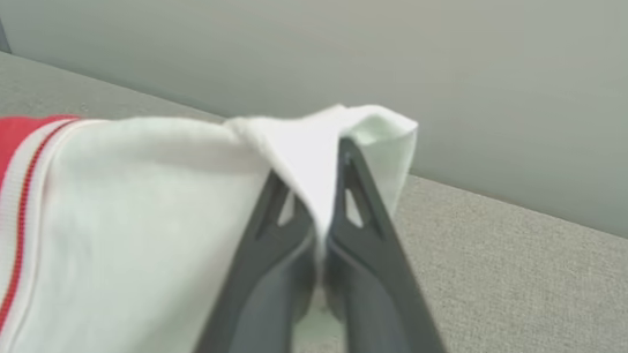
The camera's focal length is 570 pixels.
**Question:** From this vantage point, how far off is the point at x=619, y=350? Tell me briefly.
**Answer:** In camera coordinates, the point at x=619, y=350 has a depth of 41.5 centimetres.

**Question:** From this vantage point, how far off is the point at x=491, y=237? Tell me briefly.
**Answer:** In camera coordinates, the point at x=491, y=237 has a depth of 48.0 centimetres.

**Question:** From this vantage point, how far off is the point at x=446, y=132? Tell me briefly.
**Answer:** In camera coordinates, the point at x=446, y=132 has a depth of 68.1 centimetres.

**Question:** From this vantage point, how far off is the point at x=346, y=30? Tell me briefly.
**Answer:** In camera coordinates, the point at x=346, y=30 has a depth of 63.7 centimetres.

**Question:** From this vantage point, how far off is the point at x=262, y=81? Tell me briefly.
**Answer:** In camera coordinates, the point at x=262, y=81 has a depth of 75.0 centimetres.

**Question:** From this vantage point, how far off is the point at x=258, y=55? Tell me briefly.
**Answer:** In camera coordinates, the point at x=258, y=55 has a depth of 72.3 centimetres.

